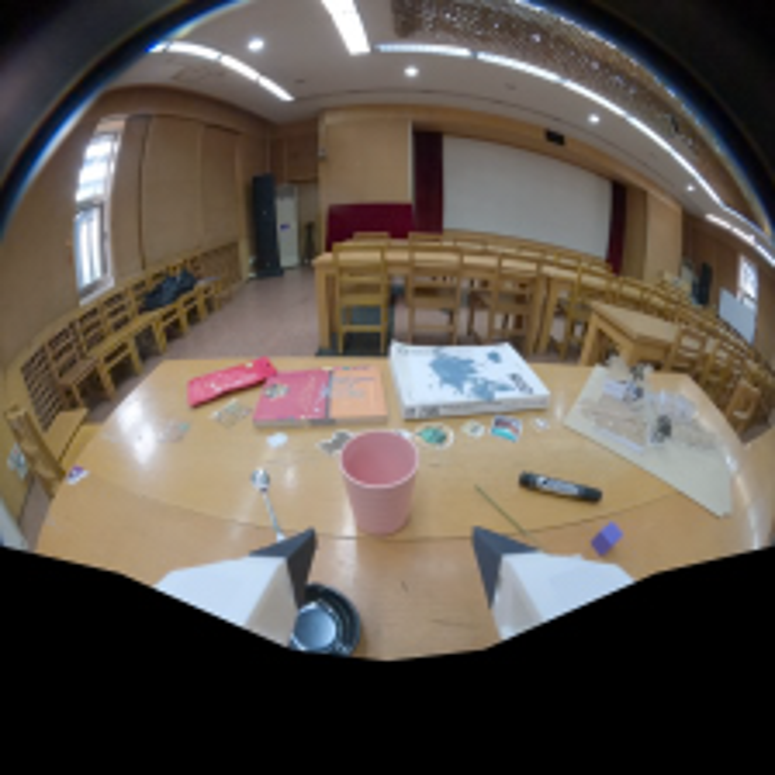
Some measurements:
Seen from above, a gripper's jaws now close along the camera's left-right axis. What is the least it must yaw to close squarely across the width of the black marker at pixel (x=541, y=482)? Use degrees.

66°

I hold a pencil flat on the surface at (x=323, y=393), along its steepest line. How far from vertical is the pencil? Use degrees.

89°

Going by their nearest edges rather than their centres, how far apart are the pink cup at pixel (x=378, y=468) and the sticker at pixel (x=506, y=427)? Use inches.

7.6 inches

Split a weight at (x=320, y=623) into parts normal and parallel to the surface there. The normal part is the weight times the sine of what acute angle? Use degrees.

89°

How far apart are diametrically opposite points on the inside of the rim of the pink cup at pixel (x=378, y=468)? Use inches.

2.9 inches

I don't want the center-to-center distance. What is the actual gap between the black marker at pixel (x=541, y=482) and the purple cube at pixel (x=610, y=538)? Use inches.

2.5 inches

